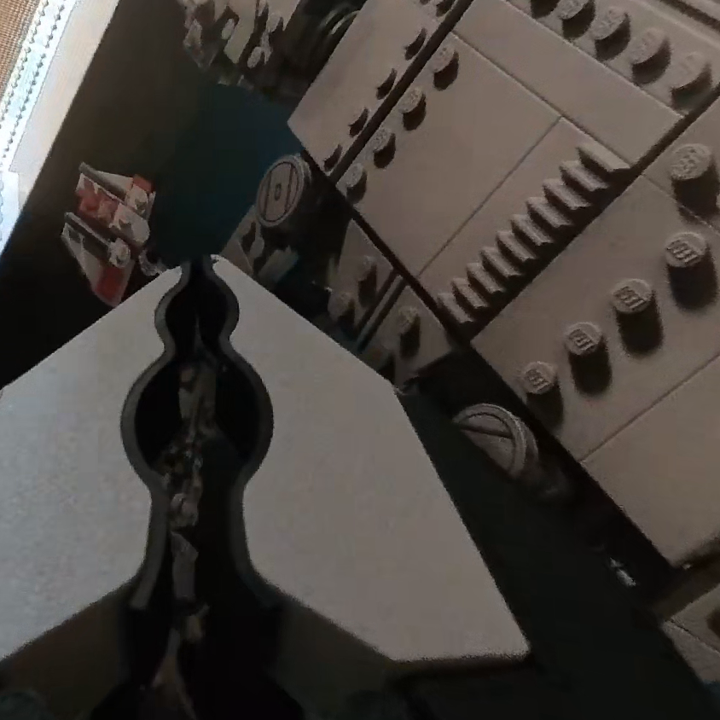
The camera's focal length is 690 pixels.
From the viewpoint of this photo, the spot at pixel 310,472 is 8.4 cm away.
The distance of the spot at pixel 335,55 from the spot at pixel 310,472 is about 8.2 cm.
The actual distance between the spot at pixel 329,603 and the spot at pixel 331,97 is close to 9.2 cm.
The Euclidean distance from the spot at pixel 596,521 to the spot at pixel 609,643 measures 2.8 cm.
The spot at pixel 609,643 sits 7.3 cm from the camera.
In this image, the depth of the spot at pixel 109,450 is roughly 8.2 cm.
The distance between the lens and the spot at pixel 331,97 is 12.7 cm.
